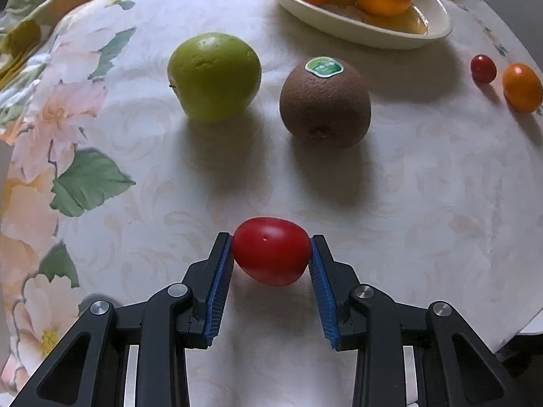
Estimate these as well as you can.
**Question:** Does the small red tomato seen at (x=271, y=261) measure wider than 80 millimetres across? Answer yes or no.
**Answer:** no

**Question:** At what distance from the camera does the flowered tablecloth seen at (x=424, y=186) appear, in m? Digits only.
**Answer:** 0.151

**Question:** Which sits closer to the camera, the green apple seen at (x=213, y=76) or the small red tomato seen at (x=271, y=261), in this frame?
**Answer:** small red tomato

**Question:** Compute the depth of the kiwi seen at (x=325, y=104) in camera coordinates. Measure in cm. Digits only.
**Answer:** 12.7

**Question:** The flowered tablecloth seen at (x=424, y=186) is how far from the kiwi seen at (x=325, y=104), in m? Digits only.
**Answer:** 0.086

